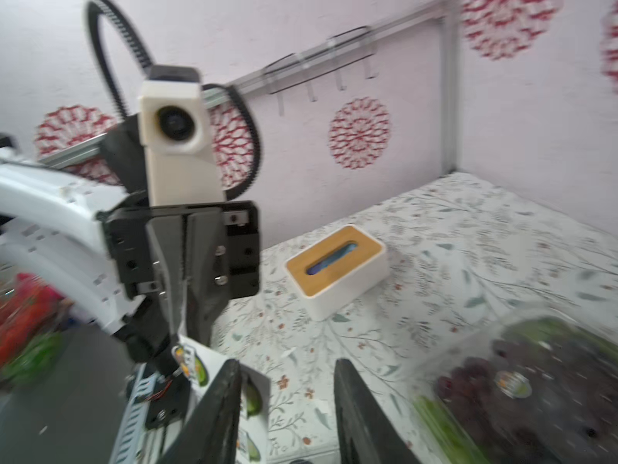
Prompt: Before approaching the round sticker, how far must I move horizontally and vertically to be lined up in millimetres?
Response: Right by 207 millimeters; down by 143 millimeters

Prompt: left or right of the gripper, the sheet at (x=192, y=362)?
Response: Left

Prompt: sideways move needed to align with the wooden lid in millimetres?
Response: Right by 90 millimeters

Prompt: What distance is the wooden lid from the camera at in millimetres?
Response: 485 millimeters

Prompt: How much approach distance remains between the fingertips and the round sticker in millimetres?
Response: 95 millimeters

Prompt: Forward distance along the approach axis, fingertips to the sheet in millimetres?
Response: 6 millimeters

